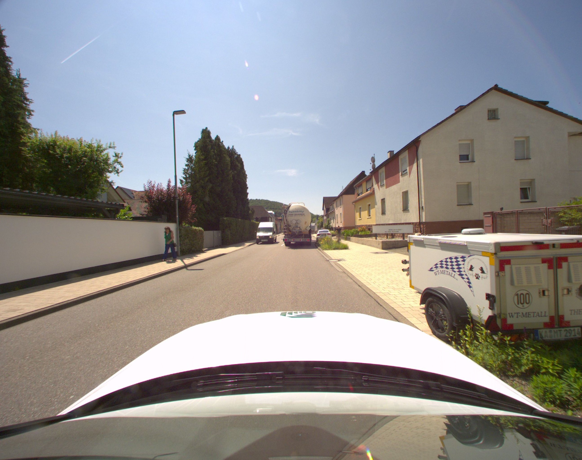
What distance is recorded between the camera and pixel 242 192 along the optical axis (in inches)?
1197

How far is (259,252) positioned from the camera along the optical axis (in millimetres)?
15546

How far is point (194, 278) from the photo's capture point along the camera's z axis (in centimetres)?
719

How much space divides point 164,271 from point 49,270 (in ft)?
9.46

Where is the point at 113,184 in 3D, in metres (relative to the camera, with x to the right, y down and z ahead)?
(-10.74, -2.55, 12.86)

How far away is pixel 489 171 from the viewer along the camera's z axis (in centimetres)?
1402

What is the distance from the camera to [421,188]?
47.3ft

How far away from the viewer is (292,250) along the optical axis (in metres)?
16.1

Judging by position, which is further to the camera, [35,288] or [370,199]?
[370,199]

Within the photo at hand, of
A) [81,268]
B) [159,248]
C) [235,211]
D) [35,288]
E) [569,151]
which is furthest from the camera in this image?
[235,211]

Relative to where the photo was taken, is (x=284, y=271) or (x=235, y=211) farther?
(x=235, y=211)

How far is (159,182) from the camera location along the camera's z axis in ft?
40.6

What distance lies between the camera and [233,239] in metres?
23.1

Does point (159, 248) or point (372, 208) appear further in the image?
point (372, 208)

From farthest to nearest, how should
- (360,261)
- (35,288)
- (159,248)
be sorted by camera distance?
(159,248)
(360,261)
(35,288)

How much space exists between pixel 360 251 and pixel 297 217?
668 cm

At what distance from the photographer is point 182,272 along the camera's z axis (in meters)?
8.30

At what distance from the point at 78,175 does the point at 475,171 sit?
23.2 m

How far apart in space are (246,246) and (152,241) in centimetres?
1139

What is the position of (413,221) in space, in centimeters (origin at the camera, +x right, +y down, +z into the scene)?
(846, -52, 1554)

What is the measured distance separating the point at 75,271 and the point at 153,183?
8257 mm

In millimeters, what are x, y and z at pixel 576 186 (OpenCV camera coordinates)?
(19018, -2809, 14707)

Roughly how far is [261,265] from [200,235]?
8072 mm
